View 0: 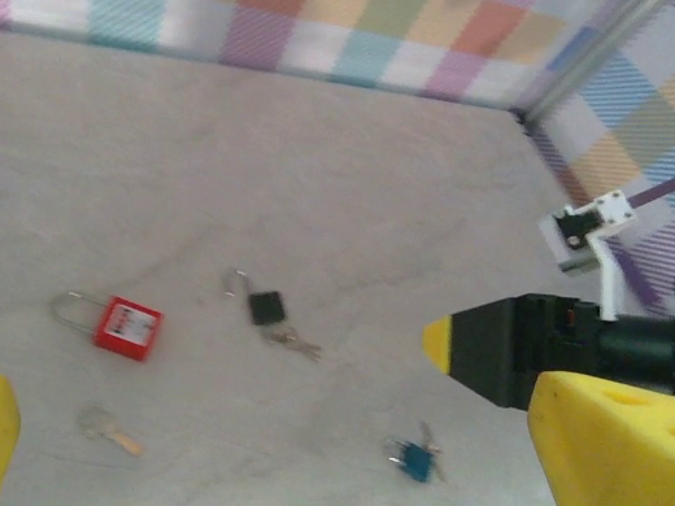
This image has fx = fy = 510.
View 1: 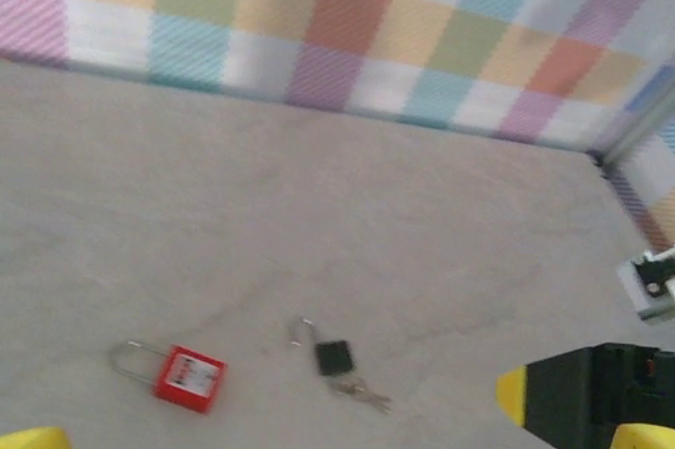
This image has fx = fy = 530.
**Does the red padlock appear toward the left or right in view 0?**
left

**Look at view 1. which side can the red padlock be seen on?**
left

